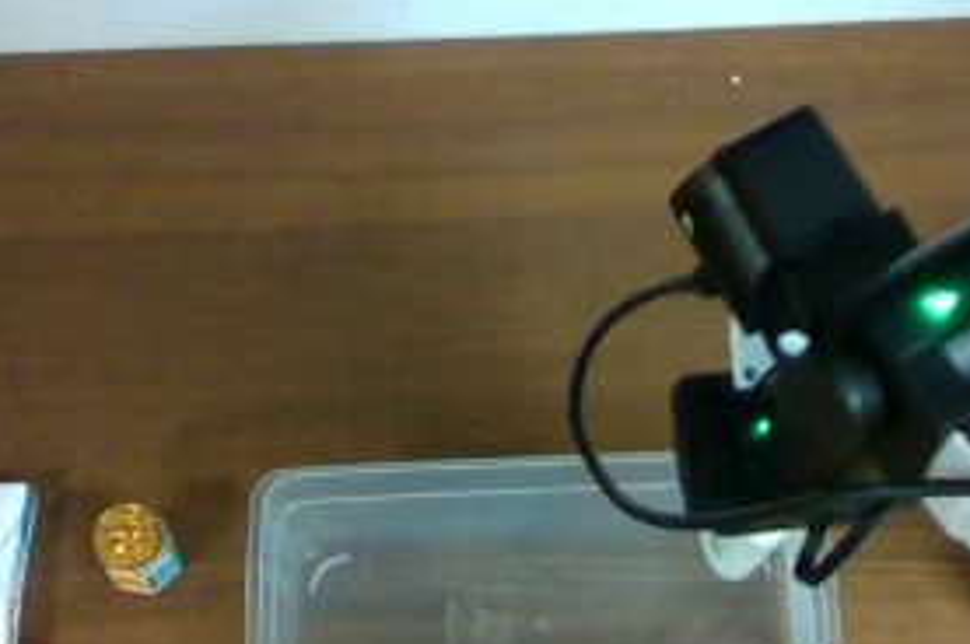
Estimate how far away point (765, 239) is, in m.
0.558
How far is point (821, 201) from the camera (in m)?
0.547
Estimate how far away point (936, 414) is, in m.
0.471
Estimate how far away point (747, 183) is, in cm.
54.8
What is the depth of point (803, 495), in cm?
63.7
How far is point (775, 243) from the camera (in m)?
0.551
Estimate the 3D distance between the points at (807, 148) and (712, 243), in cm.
4.9
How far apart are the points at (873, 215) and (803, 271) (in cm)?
3.3
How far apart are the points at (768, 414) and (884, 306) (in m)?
0.133
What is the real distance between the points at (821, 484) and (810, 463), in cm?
2.0
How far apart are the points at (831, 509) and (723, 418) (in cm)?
5.8
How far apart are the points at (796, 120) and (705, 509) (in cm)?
16.9
